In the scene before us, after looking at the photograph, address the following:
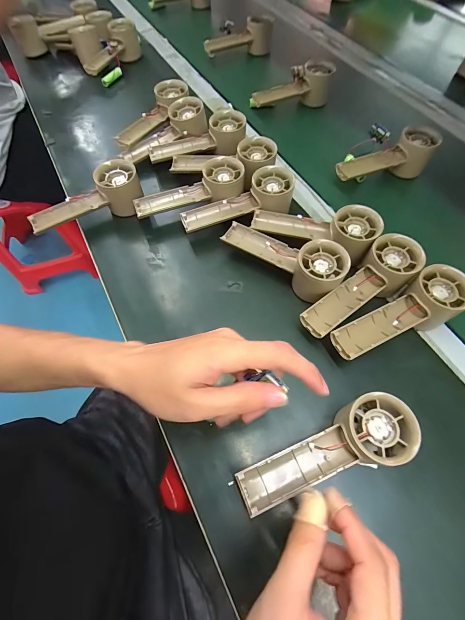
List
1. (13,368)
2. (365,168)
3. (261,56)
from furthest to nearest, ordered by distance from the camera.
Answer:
(261,56) → (365,168) → (13,368)

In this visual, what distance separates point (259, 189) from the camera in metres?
0.384

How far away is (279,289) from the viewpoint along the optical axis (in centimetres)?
37.4

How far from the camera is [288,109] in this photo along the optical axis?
58.6 centimetres

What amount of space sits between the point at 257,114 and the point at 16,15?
0.616 m

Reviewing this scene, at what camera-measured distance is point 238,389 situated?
0.194 meters

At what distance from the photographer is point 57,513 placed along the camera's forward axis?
0.275 m

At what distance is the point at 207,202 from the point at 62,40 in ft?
2.030

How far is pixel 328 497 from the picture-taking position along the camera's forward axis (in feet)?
0.626

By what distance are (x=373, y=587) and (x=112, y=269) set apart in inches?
15.44

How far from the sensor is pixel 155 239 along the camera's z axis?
415 millimetres

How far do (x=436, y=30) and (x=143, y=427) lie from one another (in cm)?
135.2

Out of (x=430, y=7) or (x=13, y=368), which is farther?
(x=430, y=7)

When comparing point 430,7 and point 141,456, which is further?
point 430,7

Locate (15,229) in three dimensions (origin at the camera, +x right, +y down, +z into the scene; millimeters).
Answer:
(-987, -366, 1314)

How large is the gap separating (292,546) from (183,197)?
399 mm

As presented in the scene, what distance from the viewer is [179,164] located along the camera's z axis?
0.451m

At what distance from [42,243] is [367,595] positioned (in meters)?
1.651

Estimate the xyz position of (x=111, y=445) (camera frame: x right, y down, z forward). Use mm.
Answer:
(-188, 210, 448)

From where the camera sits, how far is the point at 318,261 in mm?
334

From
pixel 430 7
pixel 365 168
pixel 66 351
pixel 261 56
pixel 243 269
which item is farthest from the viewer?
pixel 430 7

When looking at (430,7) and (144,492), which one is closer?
(144,492)

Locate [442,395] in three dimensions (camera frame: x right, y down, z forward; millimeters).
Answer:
(229, 94, 315)
